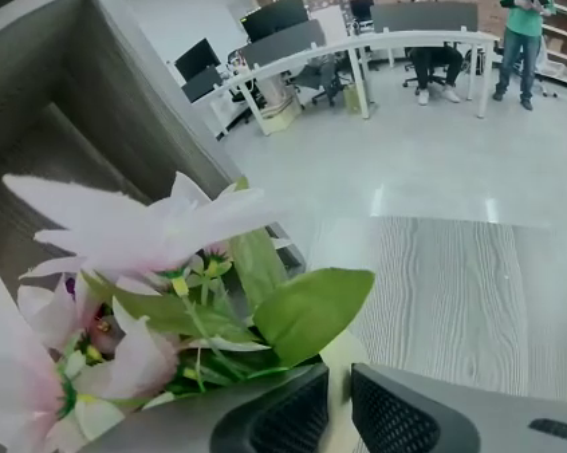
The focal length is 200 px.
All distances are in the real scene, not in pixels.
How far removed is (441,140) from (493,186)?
64.0 centimetres

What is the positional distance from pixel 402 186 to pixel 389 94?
6.073 ft

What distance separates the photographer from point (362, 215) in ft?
3.842

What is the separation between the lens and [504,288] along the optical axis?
107mm

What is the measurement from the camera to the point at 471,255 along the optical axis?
142 mm

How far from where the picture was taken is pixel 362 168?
145.0 cm

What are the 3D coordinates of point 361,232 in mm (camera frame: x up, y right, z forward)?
(-5, 87, 219)

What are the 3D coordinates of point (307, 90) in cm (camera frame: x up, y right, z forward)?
(213.8, 27.5, 298.0)

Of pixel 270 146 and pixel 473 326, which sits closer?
pixel 473 326

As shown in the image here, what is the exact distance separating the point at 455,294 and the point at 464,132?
199.7 centimetres

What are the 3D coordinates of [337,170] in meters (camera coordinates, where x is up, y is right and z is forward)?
(0.444, 0.401, 1.548)

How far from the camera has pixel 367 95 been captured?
2054mm

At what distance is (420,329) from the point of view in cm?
12.8

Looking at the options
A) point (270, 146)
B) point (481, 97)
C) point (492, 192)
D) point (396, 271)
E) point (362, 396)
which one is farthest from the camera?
point (270, 146)

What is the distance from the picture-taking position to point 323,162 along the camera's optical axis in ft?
5.551

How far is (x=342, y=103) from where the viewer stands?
2428mm

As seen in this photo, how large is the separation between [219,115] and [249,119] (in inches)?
20.24

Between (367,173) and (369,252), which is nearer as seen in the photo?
(369,252)

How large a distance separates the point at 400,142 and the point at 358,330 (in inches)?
70.30

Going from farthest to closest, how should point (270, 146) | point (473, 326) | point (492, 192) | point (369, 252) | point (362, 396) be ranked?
point (270, 146), point (492, 192), point (369, 252), point (473, 326), point (362, 396)

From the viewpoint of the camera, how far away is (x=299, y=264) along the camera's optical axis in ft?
0.726

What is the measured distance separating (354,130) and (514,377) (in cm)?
214.9

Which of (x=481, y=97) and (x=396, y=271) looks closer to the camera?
(x=396, y=271)
